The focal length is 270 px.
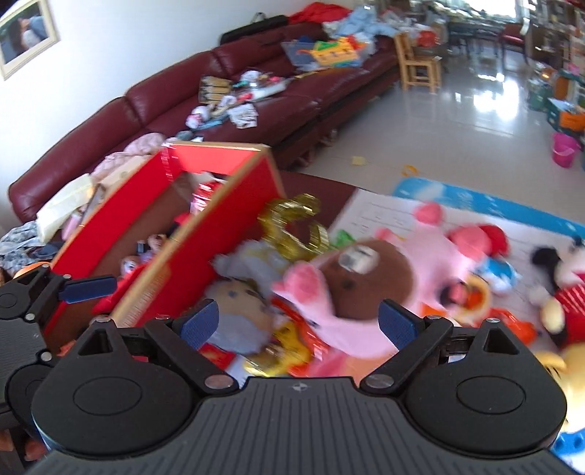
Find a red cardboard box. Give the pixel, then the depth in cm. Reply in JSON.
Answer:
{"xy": [219, 227], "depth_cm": 32.0}

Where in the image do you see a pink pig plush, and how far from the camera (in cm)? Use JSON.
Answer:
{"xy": [351, 322], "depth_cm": 23.4}

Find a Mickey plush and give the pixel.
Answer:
(563, 289)

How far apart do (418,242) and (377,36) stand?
8.520 ft

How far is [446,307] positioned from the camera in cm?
23.6

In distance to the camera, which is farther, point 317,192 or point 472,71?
point 472,71

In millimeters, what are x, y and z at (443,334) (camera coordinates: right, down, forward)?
(45, 31, 75)

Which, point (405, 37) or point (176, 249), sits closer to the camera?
point (176, 249)

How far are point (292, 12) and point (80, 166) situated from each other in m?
2.328

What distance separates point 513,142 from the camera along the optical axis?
1346 mm

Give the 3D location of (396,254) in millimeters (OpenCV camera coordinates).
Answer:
(95, 17, 263)

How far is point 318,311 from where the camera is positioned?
0.237 m

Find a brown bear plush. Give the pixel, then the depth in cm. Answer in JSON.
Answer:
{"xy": [369, 281], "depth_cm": 23.9}

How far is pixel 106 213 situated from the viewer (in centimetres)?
40.1

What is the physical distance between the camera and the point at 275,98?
145.7 cm

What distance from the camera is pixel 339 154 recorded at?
5.391 feet

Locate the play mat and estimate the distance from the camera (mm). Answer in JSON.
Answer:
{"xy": [475, 205], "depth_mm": 461}

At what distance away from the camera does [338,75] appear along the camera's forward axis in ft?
5.303

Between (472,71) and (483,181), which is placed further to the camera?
(472,71)

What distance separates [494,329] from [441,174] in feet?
4.771

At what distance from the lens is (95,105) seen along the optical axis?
1.170 m

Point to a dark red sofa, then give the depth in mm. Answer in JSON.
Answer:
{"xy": [182, 95], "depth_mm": 1437}

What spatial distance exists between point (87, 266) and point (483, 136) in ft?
6.819
